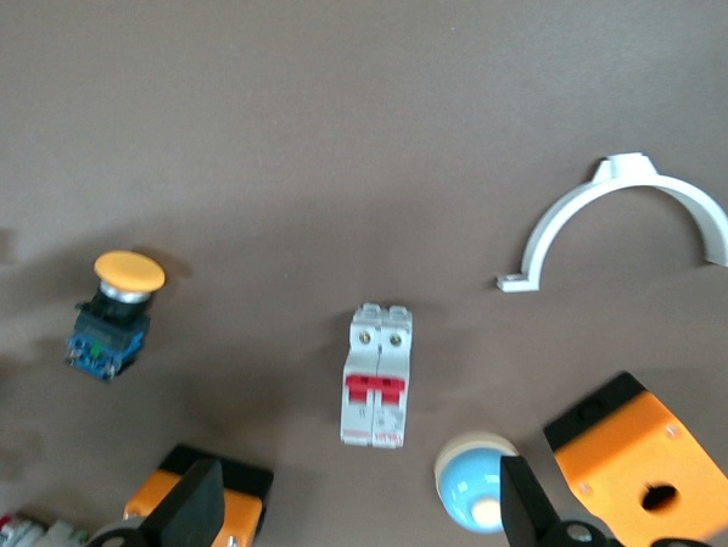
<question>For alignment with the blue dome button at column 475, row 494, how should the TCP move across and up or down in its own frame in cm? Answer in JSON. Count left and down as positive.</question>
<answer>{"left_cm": -6.5, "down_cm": 8.4}</answer>
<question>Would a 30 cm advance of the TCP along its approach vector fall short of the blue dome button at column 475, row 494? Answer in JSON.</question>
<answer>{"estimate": false}</answer>
